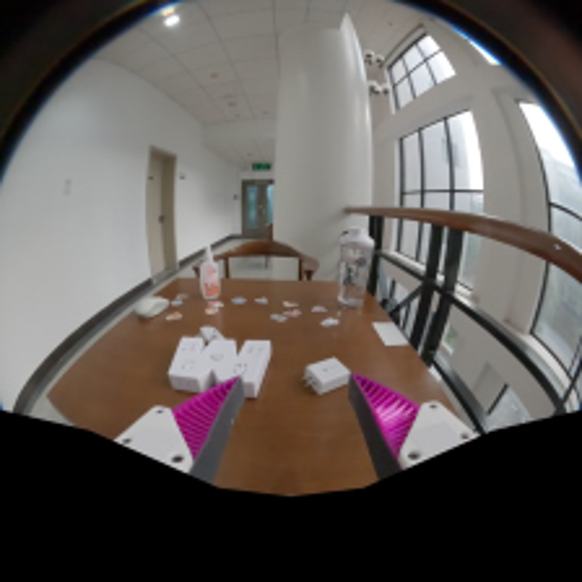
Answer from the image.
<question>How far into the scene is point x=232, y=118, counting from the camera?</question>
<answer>374.6cm.</answer>
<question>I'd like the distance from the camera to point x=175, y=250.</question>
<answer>368.8cm.</answer>
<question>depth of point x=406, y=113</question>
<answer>365.1cm.</answer>
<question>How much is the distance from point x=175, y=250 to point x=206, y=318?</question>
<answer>377.9cm.</answer>
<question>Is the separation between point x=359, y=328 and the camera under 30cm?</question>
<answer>No.</answer>
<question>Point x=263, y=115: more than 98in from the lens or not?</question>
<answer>Yes.</answer>
